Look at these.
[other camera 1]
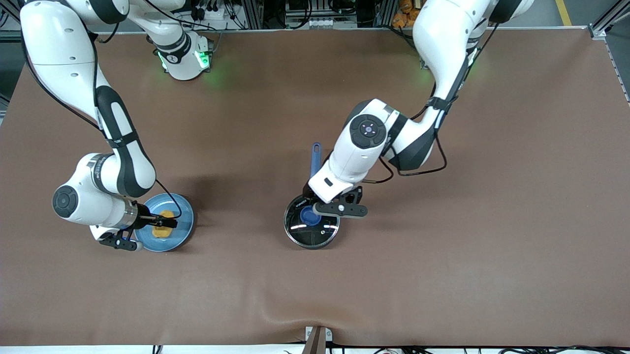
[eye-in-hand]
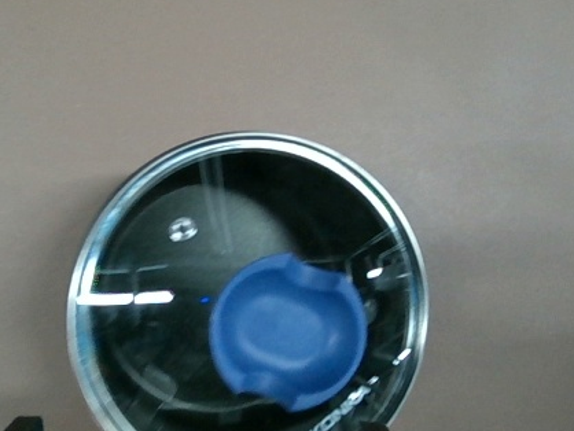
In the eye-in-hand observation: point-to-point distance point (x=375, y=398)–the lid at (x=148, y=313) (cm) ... 13.1
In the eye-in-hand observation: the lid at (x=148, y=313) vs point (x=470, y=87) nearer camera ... lid at (x=148, y=313)
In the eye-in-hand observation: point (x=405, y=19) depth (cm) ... 37.7
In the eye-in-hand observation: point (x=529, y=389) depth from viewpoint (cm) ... 38.8
